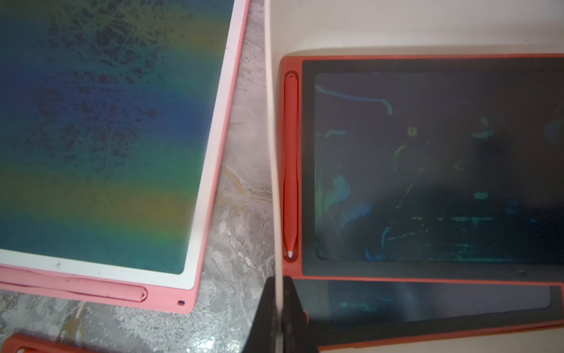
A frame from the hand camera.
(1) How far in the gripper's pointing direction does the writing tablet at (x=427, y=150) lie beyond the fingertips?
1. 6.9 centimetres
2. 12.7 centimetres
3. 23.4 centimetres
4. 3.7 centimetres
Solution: 1.
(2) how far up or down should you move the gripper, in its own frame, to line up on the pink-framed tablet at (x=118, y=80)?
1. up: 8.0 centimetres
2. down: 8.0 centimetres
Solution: 1.
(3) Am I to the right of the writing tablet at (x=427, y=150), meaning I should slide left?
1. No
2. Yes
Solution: 1.
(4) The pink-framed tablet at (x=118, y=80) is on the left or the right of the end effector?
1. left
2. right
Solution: 1.
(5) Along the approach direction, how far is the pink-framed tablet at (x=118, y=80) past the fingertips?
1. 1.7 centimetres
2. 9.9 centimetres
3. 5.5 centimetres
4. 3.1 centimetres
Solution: 2.
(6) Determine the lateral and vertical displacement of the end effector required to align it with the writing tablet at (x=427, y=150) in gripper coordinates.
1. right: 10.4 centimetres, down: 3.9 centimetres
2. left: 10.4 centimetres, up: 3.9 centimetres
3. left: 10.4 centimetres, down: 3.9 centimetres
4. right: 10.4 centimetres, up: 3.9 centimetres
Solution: 4.
